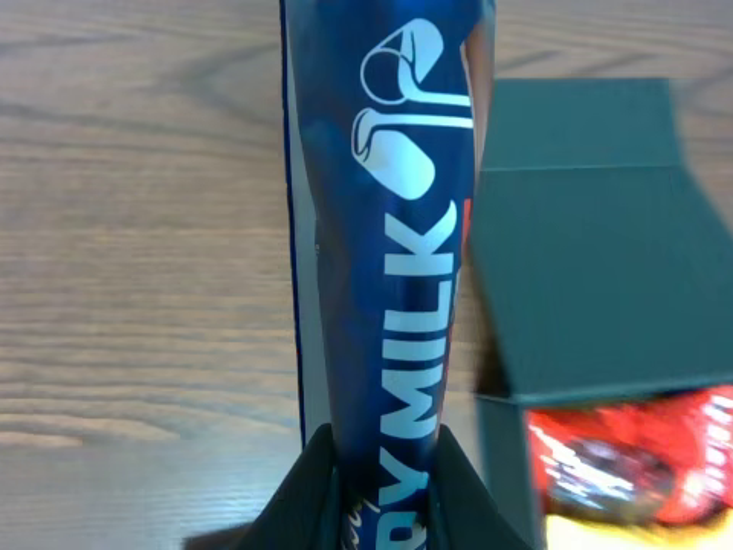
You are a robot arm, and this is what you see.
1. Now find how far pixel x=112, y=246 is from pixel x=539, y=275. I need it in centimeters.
~28.8cm
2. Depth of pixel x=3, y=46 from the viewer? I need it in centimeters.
About 35.7cm from the camera.
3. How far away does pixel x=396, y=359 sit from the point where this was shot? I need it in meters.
That's 0.068m.
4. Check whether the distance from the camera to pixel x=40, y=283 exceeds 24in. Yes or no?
no
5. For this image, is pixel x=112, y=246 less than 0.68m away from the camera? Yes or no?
yes
